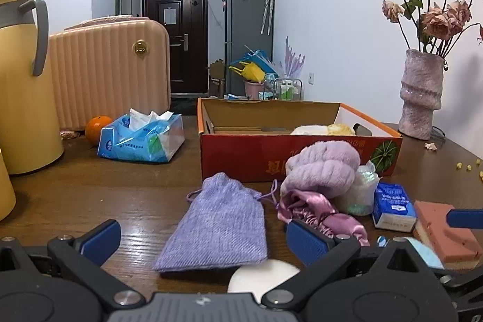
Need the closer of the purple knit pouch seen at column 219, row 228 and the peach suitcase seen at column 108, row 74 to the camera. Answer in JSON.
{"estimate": "purple knit pouch"}
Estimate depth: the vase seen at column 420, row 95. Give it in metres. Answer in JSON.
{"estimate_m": 0.493}
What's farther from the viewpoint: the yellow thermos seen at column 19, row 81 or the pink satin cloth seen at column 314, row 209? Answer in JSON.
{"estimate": "yellow thermos"}
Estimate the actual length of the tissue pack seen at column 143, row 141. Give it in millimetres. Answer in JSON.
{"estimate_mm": 150}
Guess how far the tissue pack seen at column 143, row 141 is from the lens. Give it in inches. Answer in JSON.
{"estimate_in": 15.8}
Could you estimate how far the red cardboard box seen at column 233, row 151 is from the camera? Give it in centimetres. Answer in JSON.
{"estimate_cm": 32.9}
